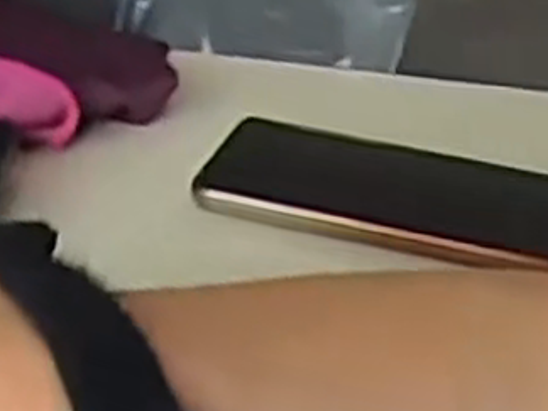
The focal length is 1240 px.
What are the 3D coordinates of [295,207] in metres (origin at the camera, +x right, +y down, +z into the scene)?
(0.009, 0.001, 0.519)

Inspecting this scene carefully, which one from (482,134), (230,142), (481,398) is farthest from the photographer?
(482,134)

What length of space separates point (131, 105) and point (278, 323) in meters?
0.333

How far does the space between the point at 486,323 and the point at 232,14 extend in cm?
62.9

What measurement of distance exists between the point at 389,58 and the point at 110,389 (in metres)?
0.719

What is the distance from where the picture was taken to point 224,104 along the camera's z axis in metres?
0.645

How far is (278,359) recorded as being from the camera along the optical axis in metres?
0.264

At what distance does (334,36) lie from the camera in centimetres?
91.4

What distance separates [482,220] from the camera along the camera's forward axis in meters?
0.524

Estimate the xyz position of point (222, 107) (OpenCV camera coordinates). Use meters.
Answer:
(-0.027, -0.051, 0.643)

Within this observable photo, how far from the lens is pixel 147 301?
254 mm

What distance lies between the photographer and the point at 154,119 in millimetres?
620

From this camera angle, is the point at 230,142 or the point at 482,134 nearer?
the point at 230,142

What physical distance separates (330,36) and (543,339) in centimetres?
62.4

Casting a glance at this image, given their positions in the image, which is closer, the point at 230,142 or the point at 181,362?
the point at 181,362

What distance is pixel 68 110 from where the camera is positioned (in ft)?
1.869

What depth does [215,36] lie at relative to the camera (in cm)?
91.1

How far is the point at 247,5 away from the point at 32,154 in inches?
14.53

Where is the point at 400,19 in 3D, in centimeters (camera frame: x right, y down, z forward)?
(9.2, -13.5, 89.2)

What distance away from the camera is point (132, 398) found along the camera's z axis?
228 millimetres

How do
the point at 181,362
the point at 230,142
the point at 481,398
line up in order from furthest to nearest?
the point at 230,142 → the point at 481,398 → the point at 181,362

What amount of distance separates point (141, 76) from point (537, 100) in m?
0.220

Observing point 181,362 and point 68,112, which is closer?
point 181,362
